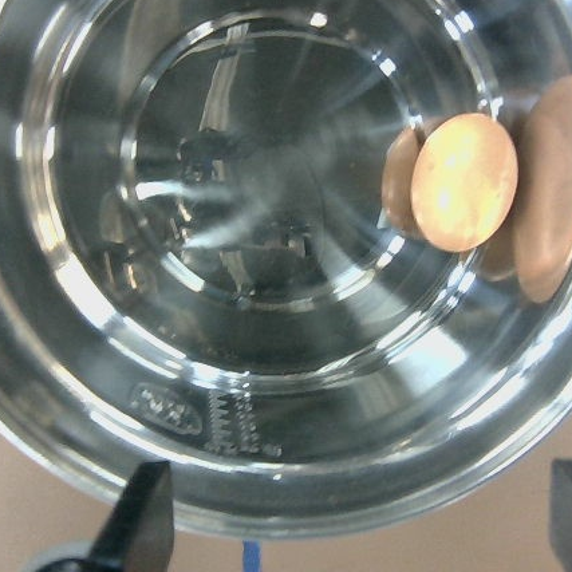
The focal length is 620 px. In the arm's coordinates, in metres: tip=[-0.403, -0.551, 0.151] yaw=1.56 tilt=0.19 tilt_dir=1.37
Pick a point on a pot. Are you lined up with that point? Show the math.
Pot: pixel (137, 126)
Spot straight below the gripper: (284, 339)
Offset right in the picture ≈ -0.062 m
Offset up in the picture ≈ 0.096 m
Picture right, in the arm's axes = (cos(yaw), sin(yaw)) = (cos(1.56), sin(1.56)) = (0.011, 1.000)
Picture up, in the arm's axes = (-sin(yaw), cos(yaw)) = (-1.000, 0.011)
Move = offset right × picture right + offset up × picture up = -0.062 × (0.011, 1.000) + 0.096 × (-1.000, 0.011) = (-0.097, -0.061) m
New position = tip + move = (-0.403, -0.551) + (-0.097, -0.061) = (-0.500, -0.612) m
Length of the move = √((-0.097)² + (-0.061)²) = 0.115 m
Lined up (within 0.02 m)? 0.115 ≥ 0.02, so no
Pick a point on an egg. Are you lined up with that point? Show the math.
Egg: pixel (464, 173)
Spot straight below the gripper: (284, 339)
Offset right in the picture ≈ 0.064 m
Offset up in the picture ≈ 0.076 m
Picture right, in the arm's axes = (cos(yaw), sin(yaw)) = (cos(1.56), sin(1.56)) = (0.011, 1.000)
Picture up, in the arm's axes = (-sin(yaw), cos(yaw)) = (-1.000, 0.011)
Move = offset right × picture right + offset up × picture up = 0.064 × (0.011, 1.000) + 0.076 × (-1.000, 0.011) = (-0.075, 0.065) m
New position = tip + move = (-0.403, -0.551) + (-0.075, 0.065) = (-0.478, -0.486) m
Length of the move = √((-0.075)² + 0.065²) = 0.099 m
Lined up (within 0.02 m)? 0.099 ≥ 0.02, so no
